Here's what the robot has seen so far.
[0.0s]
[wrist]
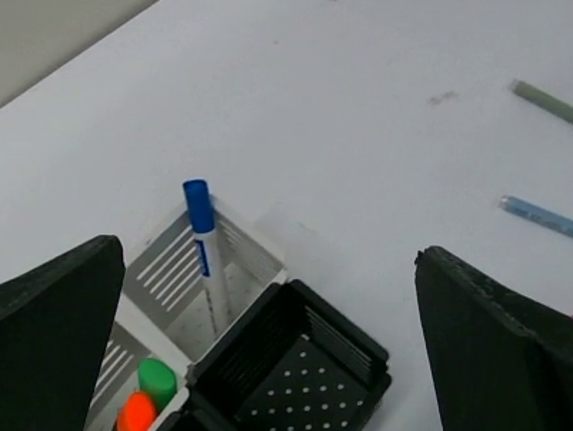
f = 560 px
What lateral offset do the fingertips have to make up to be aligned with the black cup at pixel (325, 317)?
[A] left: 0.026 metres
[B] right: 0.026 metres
[B]
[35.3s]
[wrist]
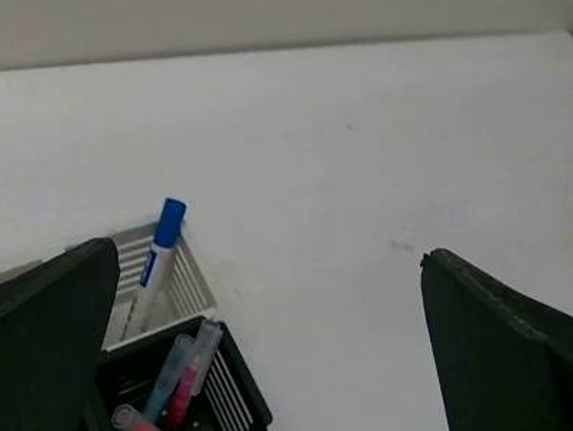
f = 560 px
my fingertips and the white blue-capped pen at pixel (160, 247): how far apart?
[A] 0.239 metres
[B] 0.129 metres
[A]
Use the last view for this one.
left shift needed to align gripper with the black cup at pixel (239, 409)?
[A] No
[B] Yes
[B]
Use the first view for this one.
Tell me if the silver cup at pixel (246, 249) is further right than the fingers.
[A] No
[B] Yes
[A]
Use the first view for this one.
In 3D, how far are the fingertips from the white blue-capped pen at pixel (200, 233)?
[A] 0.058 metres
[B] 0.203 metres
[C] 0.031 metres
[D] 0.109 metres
[B]
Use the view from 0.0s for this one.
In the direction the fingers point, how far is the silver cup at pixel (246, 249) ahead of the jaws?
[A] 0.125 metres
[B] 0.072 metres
[A]
